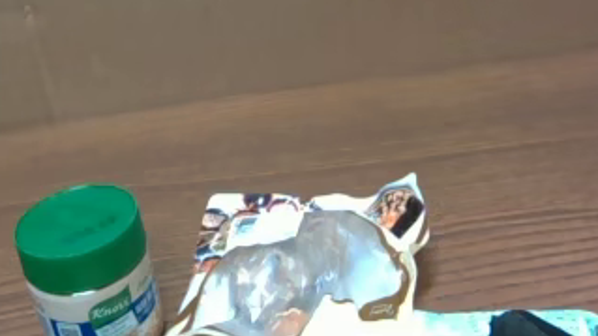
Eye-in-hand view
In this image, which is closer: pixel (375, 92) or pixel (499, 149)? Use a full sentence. Of pixel (375, 92) and pixel (499, 149), the lower depth value goes to pixel (499, 149).
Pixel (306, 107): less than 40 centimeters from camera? no
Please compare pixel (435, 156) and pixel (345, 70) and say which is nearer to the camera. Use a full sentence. When pixel (435, 156) and pixel (345, 70) are compared by distance to the camera, the closer is pixel (435, 156).
